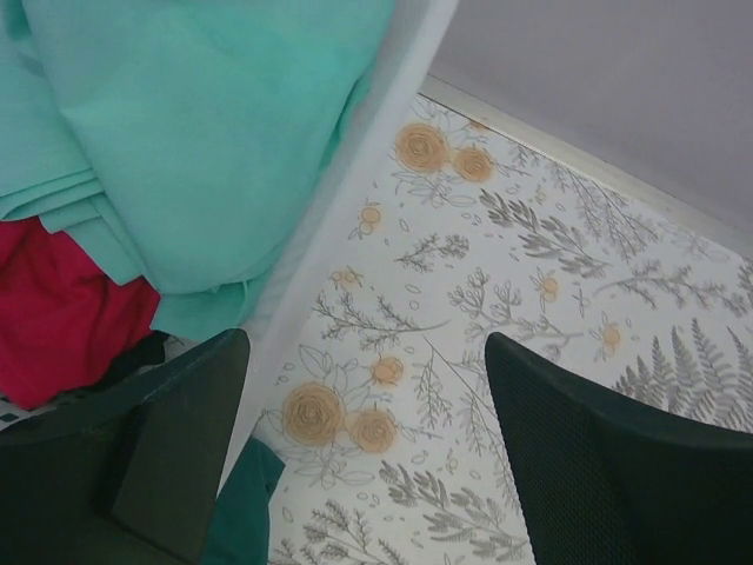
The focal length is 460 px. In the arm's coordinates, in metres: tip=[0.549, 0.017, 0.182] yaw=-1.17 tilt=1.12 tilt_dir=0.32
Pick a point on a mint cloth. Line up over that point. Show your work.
Mint cloth: at (173, 134)
Going straight down, the gripper lands at: (324, 370)
Error right in the picture ~ -0.083 m
Error up in the picture ~ 0.104 m
Picture right, in the arm's axes = (cos(yaw), sin(yaw)) = (cos(-1.17), sin(-1.17)) = (0.390, -0.921)
Picture up, in the arm's axes = (-sin(yaw), cos(yaw)) = (0.921, 0.390)
Move = error right * picture right + error up * picture up = -0.083 * (0.390, -0.921) + 0.104 * (0.921, 0.390) = (0.063, 0.117) m
New position = tip + move = (0.549, 0.017) + (0.063, 0.117) = (0.612, 0.134) m
Length of the move = sqrt(0.063**2 + 0.117**2) = 0.133 m
Lined up to begin with (within 0.02 m)? 0.133 >= 0.02, so no
